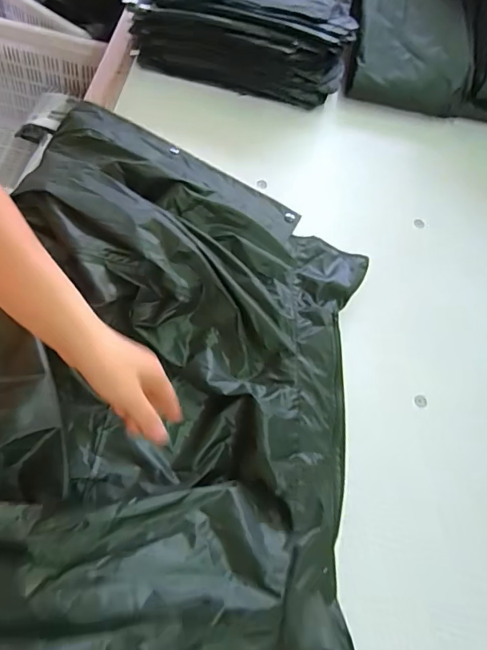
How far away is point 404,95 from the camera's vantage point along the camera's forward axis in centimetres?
72.3

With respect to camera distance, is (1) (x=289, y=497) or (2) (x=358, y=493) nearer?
(1) (x=289, y=497)

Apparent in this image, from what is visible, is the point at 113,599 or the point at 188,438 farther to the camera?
the point at 188,438

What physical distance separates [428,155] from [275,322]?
377 mm

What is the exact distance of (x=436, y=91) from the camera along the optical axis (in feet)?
2.381

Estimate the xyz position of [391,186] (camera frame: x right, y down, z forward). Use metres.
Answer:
(0.197, -0.202, 0.678)

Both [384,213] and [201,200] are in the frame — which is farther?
[384,213]

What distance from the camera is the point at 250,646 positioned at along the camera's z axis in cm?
40.7

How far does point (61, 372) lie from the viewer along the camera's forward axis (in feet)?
1.528

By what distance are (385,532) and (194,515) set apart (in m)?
0.224

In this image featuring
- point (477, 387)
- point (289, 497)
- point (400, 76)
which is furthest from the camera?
point (400, 76)

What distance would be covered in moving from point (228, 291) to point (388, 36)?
1.738 ft

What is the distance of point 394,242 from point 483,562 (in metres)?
0.376

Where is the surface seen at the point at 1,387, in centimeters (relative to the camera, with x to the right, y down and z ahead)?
(-25.3, 6.5, 43.5)

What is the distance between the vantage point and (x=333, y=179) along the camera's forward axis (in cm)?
67.2

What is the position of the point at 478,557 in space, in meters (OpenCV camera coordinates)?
(0.232, 0.237, 0.567)

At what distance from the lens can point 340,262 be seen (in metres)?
0.595

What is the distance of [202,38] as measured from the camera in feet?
2.064

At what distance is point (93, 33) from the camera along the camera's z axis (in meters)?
1.198

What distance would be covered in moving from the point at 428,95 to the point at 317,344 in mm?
464

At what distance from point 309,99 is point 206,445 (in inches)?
20.74

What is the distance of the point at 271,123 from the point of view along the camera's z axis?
0.684 metres

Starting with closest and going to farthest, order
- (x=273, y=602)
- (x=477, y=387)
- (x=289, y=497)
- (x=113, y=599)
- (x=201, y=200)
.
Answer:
(x=113, y=599) < (x=273, y=602) < (x=289, y=497) < (x=201, y=200) < (x=477, y=387)
